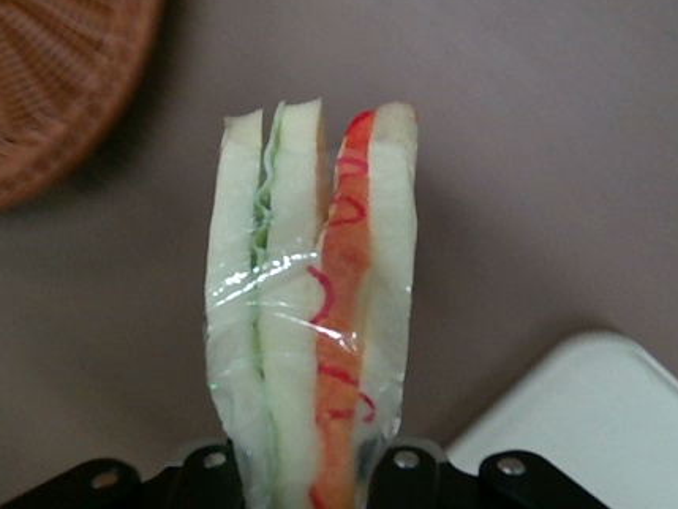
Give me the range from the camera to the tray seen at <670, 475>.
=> Approx. 0.360 m.
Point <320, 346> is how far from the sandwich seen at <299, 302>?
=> Approx. 0.011 m.
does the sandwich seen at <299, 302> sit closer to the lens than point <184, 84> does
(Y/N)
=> Y.
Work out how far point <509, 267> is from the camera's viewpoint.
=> Approx. 0.351 m.
